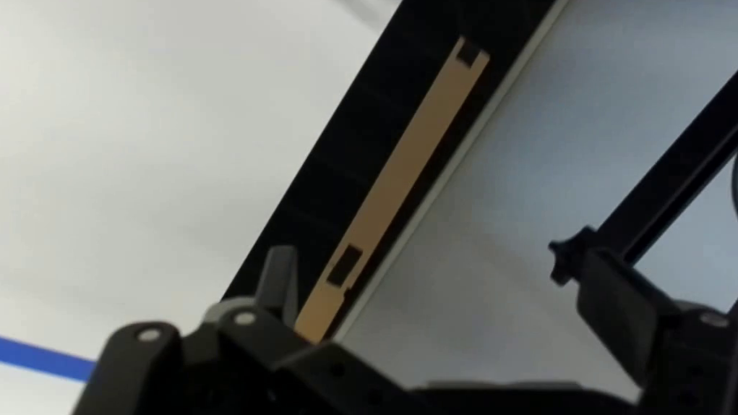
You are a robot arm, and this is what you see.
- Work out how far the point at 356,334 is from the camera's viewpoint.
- about 1.38 m
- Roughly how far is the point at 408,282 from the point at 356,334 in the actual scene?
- about 0.21 m
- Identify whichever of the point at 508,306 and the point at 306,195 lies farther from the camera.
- the point at 306,195
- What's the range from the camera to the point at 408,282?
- about 1.30 m
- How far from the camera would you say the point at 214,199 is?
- about 0.41 m
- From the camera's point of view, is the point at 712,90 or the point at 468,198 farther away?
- the point at 468,198
